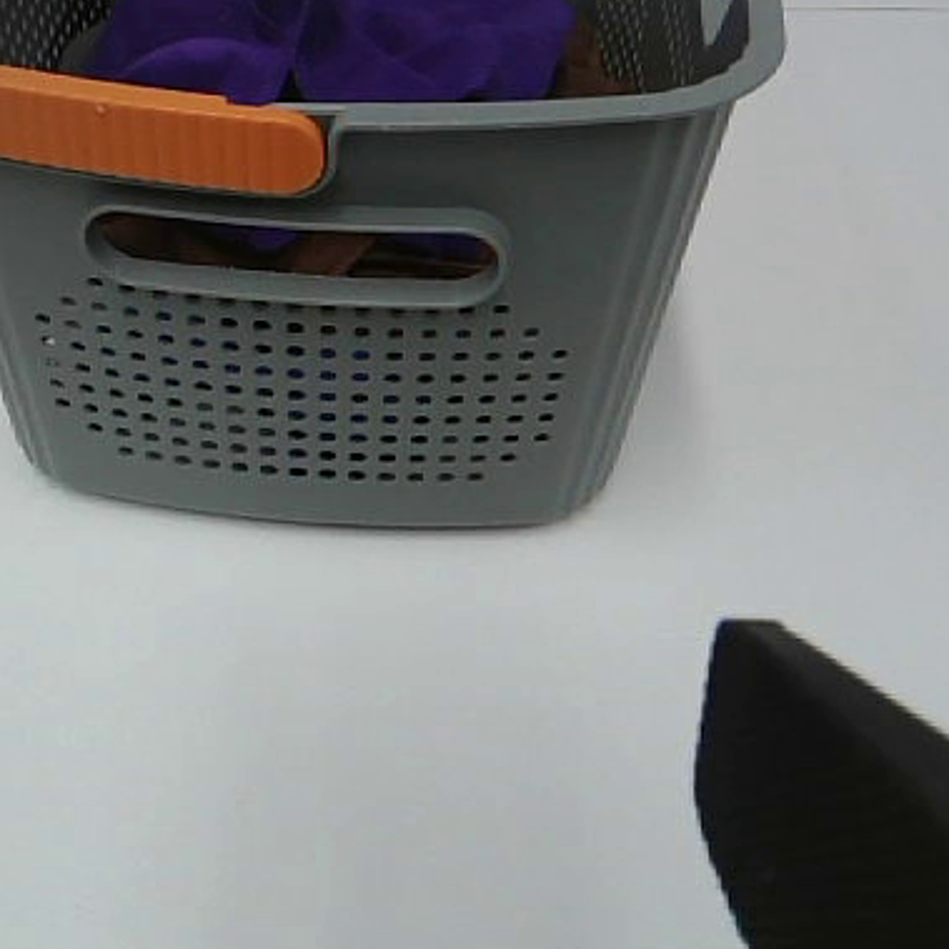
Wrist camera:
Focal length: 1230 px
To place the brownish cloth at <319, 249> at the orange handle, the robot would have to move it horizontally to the left in the image.
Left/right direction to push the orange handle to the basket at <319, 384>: right.
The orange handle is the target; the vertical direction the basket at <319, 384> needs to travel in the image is up.
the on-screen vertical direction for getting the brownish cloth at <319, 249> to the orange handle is up
